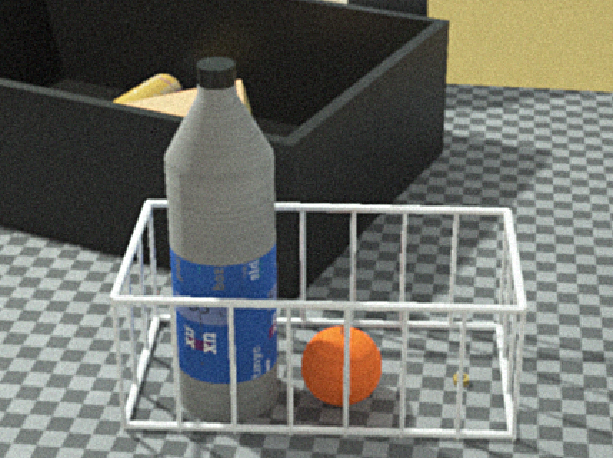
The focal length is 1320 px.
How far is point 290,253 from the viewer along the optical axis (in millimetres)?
1297

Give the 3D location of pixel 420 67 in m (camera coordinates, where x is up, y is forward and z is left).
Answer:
(0.183, 1.503, -0.130)

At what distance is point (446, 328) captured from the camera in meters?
1.27

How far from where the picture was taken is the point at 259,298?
3.603ft

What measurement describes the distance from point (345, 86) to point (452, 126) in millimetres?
160

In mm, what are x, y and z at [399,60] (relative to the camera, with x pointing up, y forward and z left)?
(183, 1439, -101)

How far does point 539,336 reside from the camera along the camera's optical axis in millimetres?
1260

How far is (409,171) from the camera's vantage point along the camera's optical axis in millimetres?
1541

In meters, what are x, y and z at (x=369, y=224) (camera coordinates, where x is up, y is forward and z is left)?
(0.005, 1.461, -0.069)

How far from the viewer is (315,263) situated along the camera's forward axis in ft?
4.42

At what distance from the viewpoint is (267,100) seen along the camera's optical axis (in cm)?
170.6

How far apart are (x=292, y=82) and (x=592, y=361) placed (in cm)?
62.0

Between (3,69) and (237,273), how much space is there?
0.81m

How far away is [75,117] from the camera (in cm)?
135.0

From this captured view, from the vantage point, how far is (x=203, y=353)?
111.2cm

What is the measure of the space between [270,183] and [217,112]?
0.07 m

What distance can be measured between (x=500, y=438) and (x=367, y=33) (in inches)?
25.35
